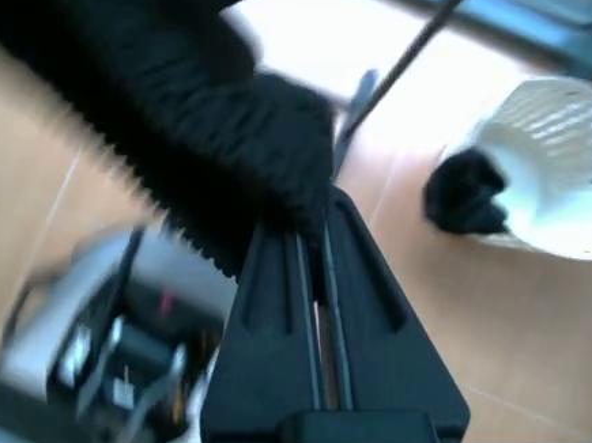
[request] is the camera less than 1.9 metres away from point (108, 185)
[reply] yes
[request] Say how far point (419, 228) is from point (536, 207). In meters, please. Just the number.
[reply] 0.31
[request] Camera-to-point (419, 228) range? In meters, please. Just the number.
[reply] 1.26
